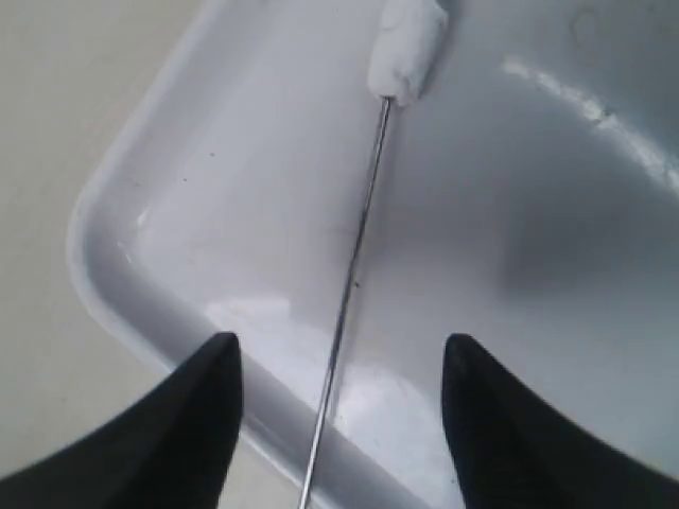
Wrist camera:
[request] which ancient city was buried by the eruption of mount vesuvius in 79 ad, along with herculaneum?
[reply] pompeii
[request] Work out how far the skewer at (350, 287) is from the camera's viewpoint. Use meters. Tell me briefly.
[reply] It's 0.16 m away.
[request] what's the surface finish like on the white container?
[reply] smooth and glossy, with some small dark specks
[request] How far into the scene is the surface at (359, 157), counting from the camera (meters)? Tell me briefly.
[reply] 0.16 m or so.
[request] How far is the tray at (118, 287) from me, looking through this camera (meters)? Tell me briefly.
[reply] It's 0.17 m away.
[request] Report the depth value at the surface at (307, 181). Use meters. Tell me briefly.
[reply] Its depth is about 0.16 m.
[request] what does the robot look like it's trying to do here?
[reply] it looks like the gripper is lining up to pick up a thin metal rod with a white end.
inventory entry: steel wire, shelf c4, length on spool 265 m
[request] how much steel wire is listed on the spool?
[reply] the entry lists 265 m of steel wire on the spool.
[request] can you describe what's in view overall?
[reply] two dark, blurry gripper fingers reach in from the bottom over a shiny white container on a pale beige surface. a thin metal rod with a chunky white end lies across the container, and its bare end reaches over the rim.
